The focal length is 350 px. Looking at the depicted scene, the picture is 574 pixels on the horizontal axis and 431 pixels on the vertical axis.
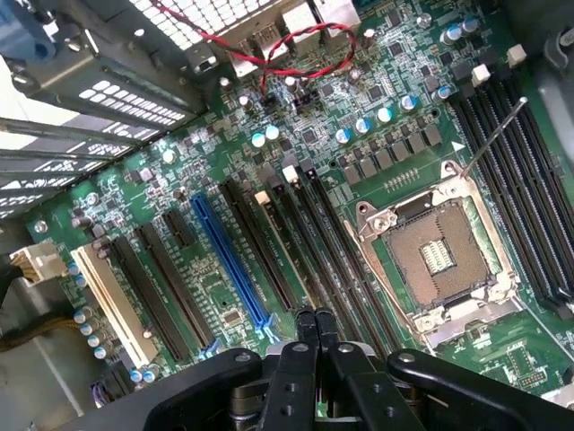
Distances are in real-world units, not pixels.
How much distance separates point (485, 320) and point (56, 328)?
26.7 cm

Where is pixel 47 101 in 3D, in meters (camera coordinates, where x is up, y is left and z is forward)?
(0.039, 0.080, 0.117)

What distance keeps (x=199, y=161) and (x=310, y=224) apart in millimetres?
79

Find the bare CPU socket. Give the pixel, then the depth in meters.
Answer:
(439,251), 0.217 meters

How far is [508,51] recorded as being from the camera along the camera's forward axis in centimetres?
18.5

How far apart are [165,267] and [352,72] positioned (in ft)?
0.532

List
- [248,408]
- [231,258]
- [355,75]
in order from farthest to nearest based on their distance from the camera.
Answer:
[231,258]
[355,75]
[248,408]

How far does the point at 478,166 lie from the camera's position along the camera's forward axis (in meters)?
0.209

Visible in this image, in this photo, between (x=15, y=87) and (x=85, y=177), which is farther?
(x=85, y=177)

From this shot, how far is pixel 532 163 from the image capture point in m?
0.203

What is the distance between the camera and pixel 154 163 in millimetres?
222

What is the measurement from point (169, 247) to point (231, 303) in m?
0.054

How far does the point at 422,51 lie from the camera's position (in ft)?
0.667

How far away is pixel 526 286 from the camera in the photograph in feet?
0.712

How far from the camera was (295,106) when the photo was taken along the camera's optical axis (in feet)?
0.661

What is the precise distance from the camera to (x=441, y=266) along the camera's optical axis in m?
0.218

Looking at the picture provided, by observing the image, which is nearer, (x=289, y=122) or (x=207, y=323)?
(x=289, y=122)

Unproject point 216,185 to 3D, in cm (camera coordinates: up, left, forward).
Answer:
(2.1, 4.4, 22.2)
